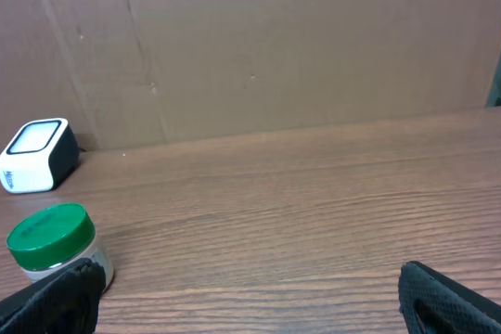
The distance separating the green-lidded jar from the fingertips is 24.1 cm.
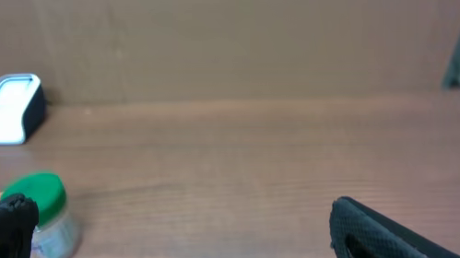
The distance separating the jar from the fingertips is 27.8 cm.
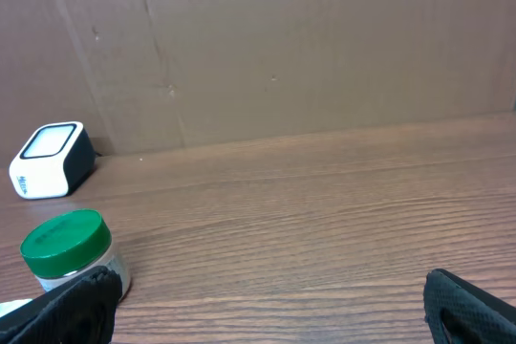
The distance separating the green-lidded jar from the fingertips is 24.1 cm.
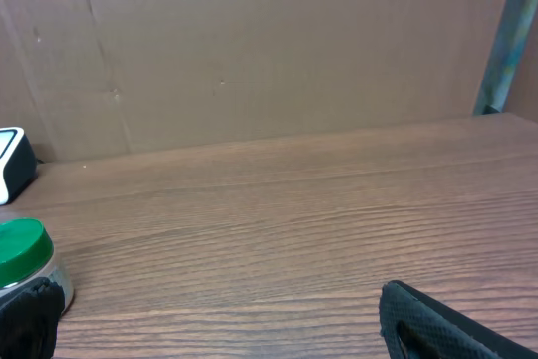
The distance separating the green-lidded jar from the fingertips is 24.1 cm.
